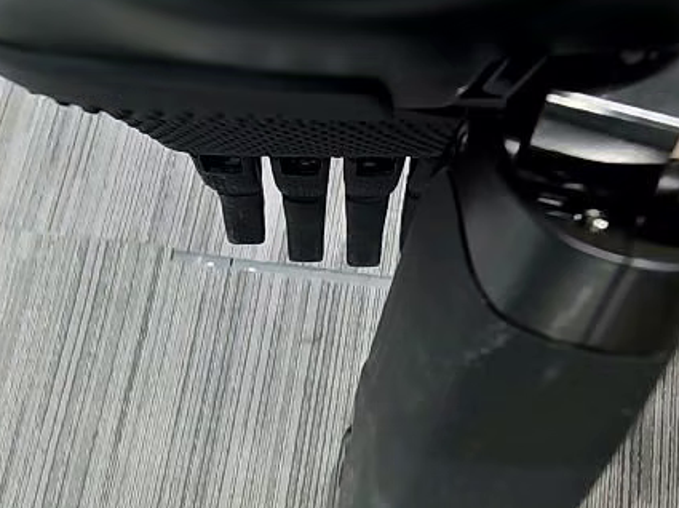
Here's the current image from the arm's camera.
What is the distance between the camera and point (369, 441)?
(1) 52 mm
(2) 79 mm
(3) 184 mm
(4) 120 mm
2
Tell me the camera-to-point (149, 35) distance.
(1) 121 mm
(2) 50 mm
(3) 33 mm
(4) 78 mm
2
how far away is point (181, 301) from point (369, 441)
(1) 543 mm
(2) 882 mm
1
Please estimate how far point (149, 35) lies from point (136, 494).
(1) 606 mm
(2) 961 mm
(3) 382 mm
1
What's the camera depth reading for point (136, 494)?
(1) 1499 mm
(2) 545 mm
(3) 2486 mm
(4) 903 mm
2
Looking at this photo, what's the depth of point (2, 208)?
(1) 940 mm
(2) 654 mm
2
